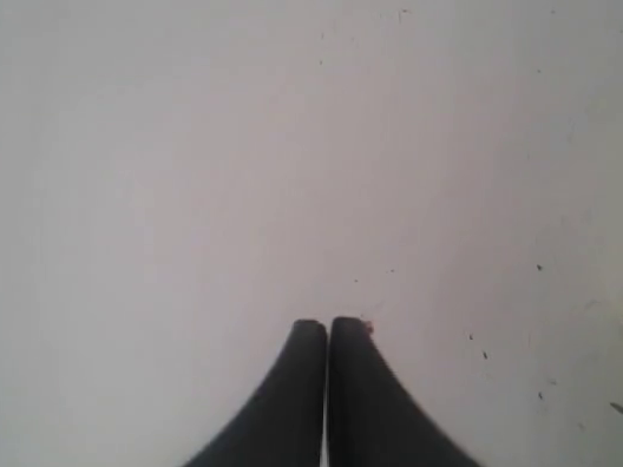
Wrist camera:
How far into the scene is the tabletop near column 536, row 268, counting from the camera? Use inches. If something is missing from the image, reply "skip". -> Approx. 11.0 inches.
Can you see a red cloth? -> No.
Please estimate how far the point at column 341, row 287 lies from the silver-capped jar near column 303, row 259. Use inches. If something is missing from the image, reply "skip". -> skip
